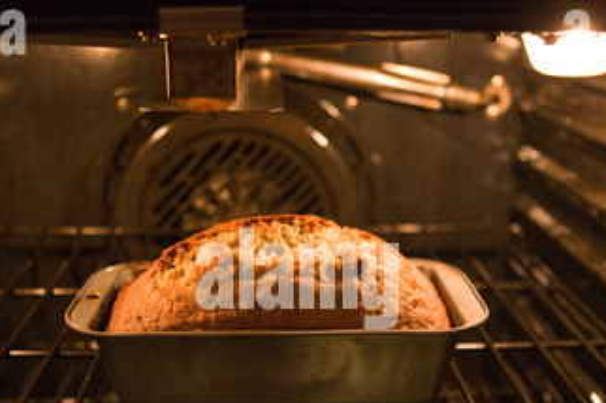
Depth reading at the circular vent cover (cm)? ~90.0cm
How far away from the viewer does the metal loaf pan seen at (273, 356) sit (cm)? ~62.7cm
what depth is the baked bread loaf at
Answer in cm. ~64.8cm
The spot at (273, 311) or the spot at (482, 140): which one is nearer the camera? The spot at (273, 311)
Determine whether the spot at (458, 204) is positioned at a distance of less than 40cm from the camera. No
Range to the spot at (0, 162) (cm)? ~92.2cm
